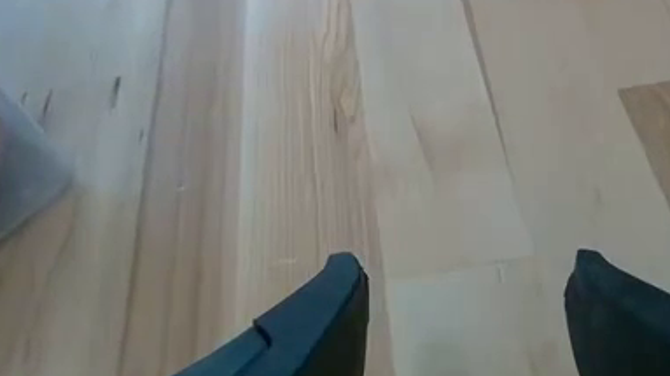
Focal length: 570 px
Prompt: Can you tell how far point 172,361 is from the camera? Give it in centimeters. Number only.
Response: 17.2

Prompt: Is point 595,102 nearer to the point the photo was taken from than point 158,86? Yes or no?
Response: Yes

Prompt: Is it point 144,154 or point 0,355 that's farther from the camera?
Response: point 144,154

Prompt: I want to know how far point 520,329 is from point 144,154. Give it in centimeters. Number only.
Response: 14.7

